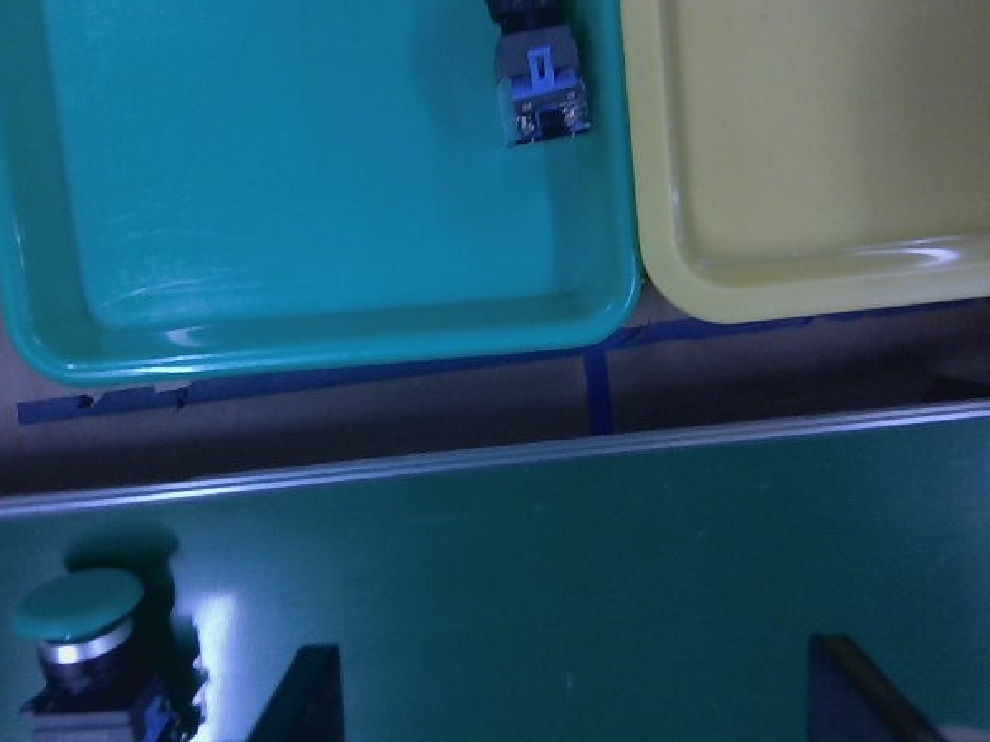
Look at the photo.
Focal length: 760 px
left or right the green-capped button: Left.
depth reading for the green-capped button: 26 cm.
